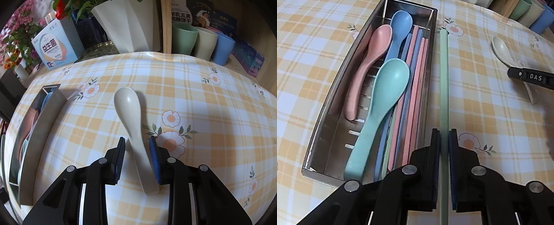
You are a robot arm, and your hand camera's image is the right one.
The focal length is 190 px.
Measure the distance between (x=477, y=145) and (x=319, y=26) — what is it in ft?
0.982

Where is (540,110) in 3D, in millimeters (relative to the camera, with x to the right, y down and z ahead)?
(221, 3, 281)

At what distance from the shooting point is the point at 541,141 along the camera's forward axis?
24.5 centimetres

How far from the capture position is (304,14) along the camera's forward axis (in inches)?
10.36

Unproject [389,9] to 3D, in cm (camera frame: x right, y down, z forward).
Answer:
(-5.1, -17.5, 28.5)

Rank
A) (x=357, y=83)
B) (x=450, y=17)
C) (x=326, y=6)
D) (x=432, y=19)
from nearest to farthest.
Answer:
(x=357, y=83) → (x=432, y=19) → (x=326, y=6) → (x=450, y=17)

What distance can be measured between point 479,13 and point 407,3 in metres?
0.206

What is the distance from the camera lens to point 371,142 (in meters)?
0.174

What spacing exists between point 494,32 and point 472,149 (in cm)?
29.7

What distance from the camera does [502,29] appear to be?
0.378 m

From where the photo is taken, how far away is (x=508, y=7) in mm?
374

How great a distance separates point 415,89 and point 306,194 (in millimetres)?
174

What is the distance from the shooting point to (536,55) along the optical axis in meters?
0.379

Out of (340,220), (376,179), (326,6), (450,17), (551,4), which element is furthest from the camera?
(551,4)

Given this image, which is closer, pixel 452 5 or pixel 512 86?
pixel 512 86

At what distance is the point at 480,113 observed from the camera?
0.247m

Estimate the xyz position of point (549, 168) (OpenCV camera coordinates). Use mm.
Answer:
(197, 95, 223)

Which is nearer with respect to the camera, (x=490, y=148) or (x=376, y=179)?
(x=376, y=179)

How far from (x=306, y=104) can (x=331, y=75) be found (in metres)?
0.050

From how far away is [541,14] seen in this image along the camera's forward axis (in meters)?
0.434

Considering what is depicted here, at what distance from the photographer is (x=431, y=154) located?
3.82 inches

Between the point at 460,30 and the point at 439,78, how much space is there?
14.8 centimetres

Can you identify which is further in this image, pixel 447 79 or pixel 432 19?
pixel 432 19
